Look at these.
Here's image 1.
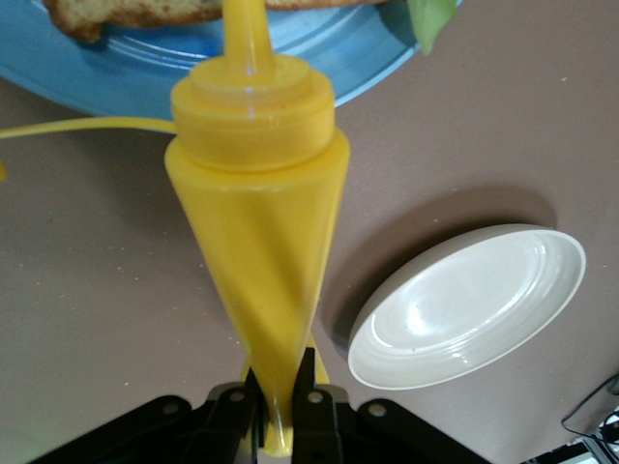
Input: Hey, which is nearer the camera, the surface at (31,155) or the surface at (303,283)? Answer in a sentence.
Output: The surface at (303,283) is closer.
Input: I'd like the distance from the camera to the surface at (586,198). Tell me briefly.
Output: 275 mm.
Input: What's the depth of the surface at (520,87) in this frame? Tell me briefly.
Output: 197 mm or so.
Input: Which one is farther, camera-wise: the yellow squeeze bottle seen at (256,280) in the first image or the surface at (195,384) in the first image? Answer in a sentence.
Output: The surface at (195,384) in the first image is further away.
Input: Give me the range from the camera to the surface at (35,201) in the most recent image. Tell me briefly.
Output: Depth: 169 mm.
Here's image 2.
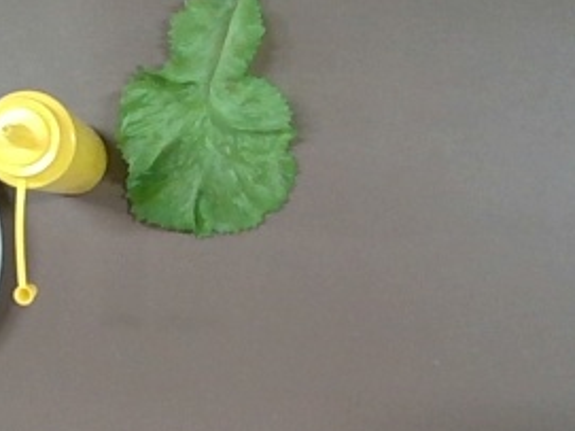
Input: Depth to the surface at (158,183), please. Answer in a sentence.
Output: That's 537 mm.
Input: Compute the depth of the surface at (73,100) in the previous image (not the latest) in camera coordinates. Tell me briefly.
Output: 124 mm from the camera.
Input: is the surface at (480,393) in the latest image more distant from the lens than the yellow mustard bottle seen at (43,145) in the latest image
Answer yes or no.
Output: yes
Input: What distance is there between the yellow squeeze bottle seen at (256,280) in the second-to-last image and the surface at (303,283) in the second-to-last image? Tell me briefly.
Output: Close to 13 mm.
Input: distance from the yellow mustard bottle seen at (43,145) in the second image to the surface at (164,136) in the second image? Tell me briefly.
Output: roughly 141 mm
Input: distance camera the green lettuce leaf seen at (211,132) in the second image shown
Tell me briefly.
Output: Close to 539 mm.
